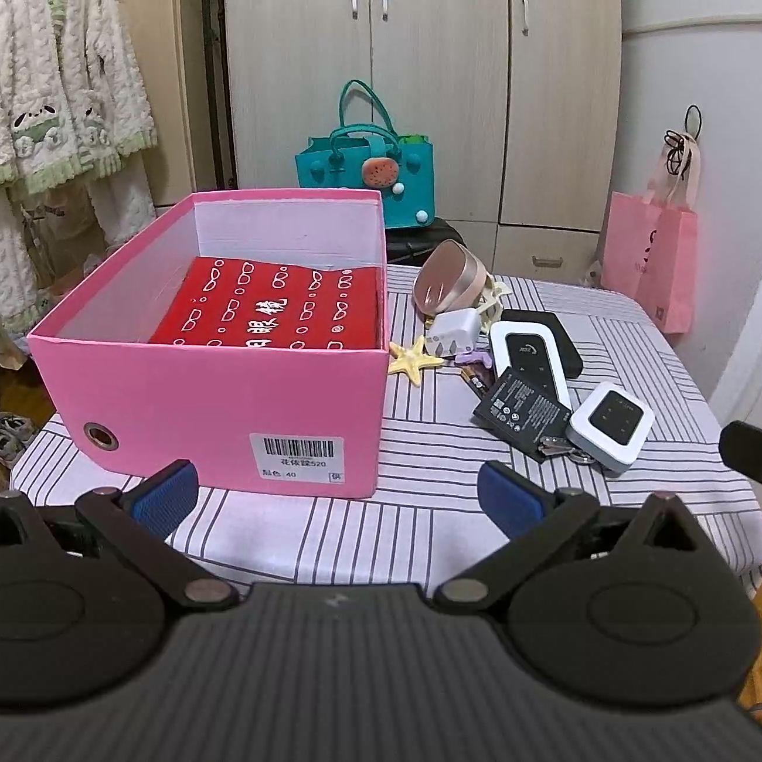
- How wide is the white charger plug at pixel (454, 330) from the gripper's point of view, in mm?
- Roughly 49 mm.
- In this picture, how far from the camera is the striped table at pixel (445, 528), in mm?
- 242 mm, roughly.
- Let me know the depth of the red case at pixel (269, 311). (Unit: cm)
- It's 41.2 cm away.
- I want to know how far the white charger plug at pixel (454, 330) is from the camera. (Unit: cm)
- The camera is 36.3 cm from the white charger plug at pixel (454, 330).
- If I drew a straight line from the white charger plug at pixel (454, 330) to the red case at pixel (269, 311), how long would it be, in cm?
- 17.2 cm
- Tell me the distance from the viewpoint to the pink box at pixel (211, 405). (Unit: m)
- That's 0.223 m.
